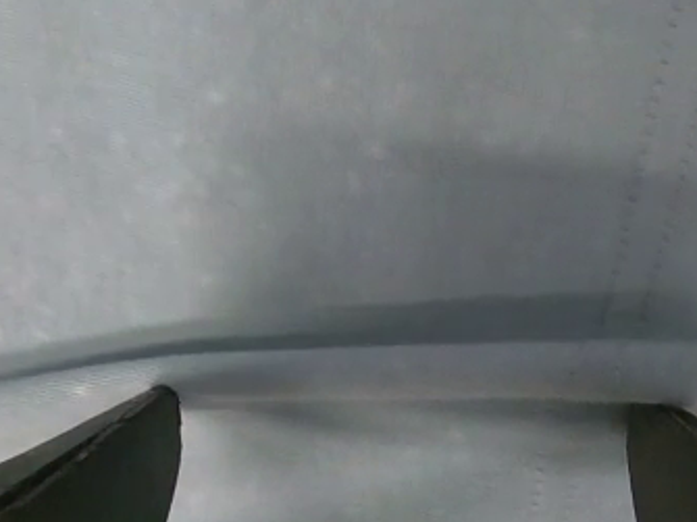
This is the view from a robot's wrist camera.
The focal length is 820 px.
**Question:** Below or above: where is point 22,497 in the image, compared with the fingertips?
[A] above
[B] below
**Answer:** [B]

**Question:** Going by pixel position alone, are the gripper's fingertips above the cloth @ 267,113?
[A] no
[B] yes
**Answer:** [A]

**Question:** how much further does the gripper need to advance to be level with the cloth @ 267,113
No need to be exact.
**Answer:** 3 centimeters.

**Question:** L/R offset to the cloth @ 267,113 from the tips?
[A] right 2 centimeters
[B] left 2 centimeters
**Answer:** [B]

